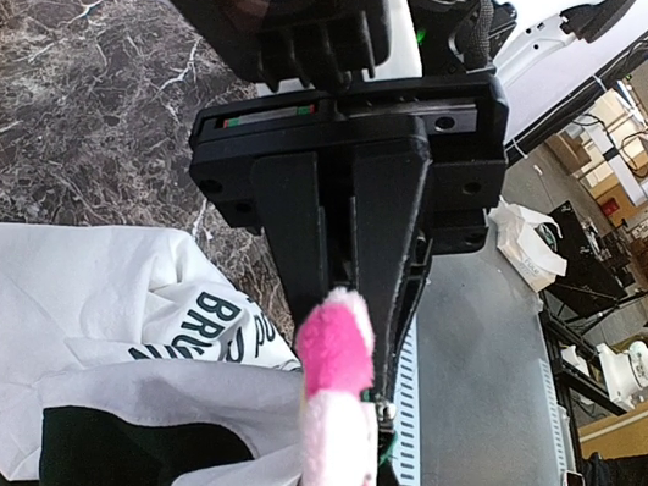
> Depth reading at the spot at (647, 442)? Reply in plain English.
Estimated at 168.4cm.
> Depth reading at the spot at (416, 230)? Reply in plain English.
Estimated at 11.1cm.
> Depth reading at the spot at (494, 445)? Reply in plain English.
Estimated at 46.1cm.
